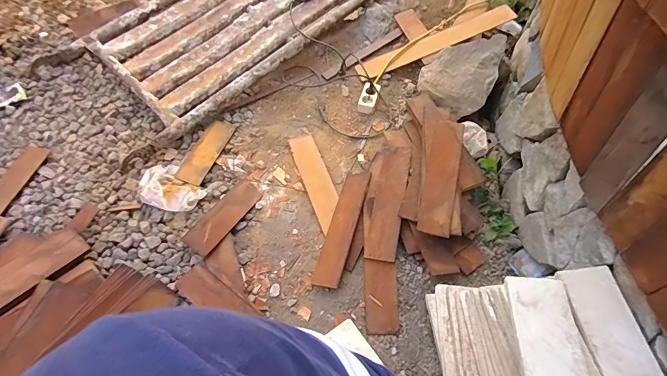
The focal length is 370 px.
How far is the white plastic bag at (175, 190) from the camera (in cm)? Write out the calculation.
Edges: (138, 192), (207, 193)
Actual size ≈ 18.6 cm
Size in the image = √((207 − 138)² + (193 − 192)²) = 69 px
Distance = focal length × actual size ÷ size in the image = 370 × 18.6 ÷ 69 = 99.7 cm
